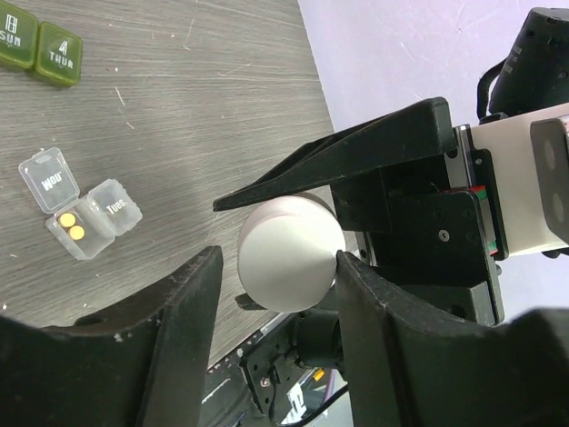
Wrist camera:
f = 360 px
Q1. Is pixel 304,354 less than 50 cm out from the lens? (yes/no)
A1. yes

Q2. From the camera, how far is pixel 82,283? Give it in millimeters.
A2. 264 mm

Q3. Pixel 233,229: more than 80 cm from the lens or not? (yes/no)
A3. no

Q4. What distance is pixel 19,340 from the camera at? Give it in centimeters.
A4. 3.8 cm

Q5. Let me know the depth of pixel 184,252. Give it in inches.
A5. 13.3 in

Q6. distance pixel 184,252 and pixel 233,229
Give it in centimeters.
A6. 7.0 cm

